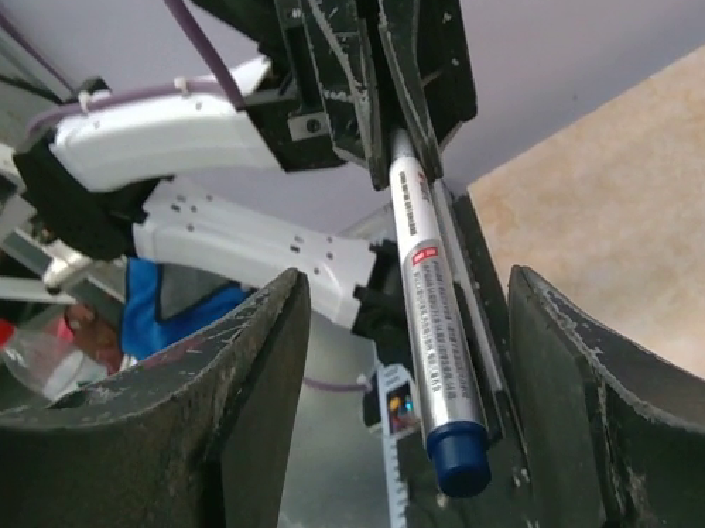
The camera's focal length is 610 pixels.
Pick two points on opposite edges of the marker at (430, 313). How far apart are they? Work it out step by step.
Real size ≈ 1.0 cm
Edges: (407, 319), (457, 308)
Size in the image = √((457 − 407)² + (319 − 308)²) = 51 px
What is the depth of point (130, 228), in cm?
49.6
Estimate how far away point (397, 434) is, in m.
0.58
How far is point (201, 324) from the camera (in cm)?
85.7
